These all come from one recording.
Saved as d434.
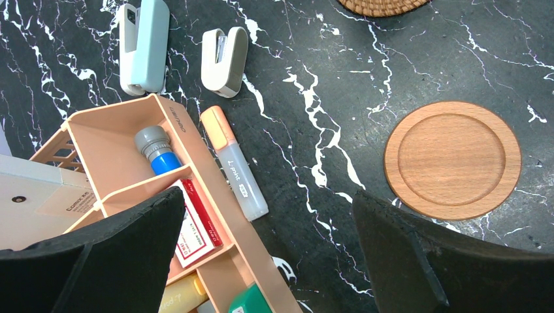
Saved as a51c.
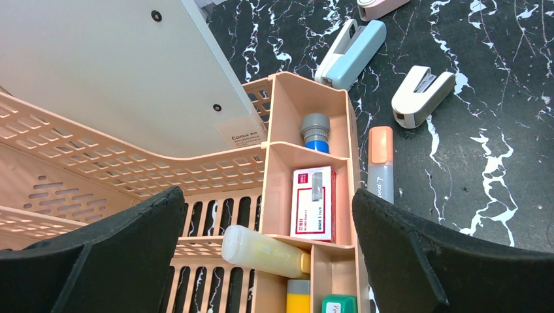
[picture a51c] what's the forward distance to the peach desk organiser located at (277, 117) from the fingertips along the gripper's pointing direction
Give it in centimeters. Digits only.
11.9
